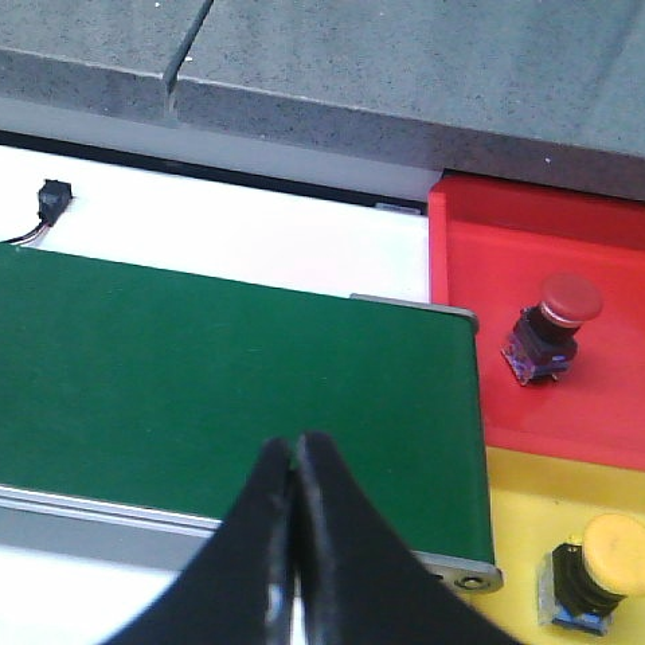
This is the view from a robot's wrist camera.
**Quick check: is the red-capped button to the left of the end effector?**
no

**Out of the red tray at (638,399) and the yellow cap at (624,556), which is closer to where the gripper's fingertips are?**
yellow cap

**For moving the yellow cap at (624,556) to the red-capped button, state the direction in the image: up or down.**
up

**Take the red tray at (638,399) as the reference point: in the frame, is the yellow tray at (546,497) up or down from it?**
down

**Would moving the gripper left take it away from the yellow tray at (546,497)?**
yes

